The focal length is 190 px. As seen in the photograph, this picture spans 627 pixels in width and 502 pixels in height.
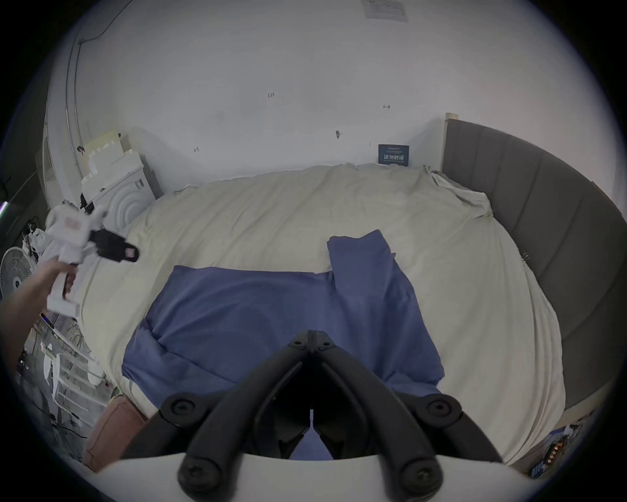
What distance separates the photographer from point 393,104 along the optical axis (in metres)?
0.711

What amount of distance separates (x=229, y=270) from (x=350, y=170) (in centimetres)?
72.2

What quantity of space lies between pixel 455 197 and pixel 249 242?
697 millimetres

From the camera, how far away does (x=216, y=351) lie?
27.6 centimetres

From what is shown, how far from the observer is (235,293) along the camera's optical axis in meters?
0.371

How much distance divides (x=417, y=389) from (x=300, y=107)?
117.2 centimetres

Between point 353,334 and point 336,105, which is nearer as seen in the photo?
point 353,334

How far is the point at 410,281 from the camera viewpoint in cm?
32.5

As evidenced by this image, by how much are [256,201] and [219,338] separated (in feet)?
1.760

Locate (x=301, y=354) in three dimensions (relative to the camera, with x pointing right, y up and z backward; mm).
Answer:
(-6, -50, -80)

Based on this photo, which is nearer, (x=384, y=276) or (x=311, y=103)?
(x=384, y=276)

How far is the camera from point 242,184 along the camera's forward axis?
2.963ft

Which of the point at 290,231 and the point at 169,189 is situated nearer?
the point at 290,231

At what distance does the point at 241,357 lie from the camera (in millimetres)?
268

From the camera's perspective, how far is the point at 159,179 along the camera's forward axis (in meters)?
1.224

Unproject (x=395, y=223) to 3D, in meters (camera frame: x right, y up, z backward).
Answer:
(0.220, 0.075, -0.464)

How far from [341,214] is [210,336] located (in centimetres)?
45.7

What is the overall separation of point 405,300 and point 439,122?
1.042m

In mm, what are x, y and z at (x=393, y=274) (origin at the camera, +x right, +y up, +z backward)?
(157, -45, -339)

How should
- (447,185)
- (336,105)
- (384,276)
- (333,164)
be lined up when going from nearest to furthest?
(384,276) < (447,185) < (336,105) < (333,164)

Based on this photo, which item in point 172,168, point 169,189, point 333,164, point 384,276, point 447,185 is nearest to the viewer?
point 384,276

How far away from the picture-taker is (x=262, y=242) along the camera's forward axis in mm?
483

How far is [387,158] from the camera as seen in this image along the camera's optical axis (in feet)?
3.008
